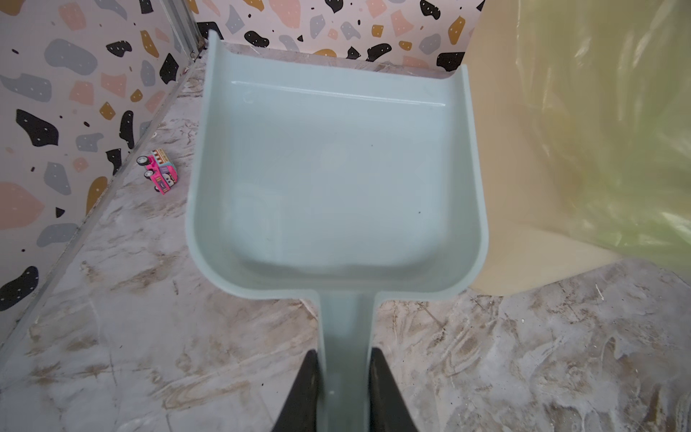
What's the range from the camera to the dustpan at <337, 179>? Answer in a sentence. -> I'd estimate 12.2 centimeters.
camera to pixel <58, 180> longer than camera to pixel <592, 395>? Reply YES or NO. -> YES
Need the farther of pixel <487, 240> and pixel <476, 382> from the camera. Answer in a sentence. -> Pixel <476, 382> sits farther back.
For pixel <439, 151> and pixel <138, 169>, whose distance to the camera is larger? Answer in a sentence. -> Pixel <138, 169> is further away.
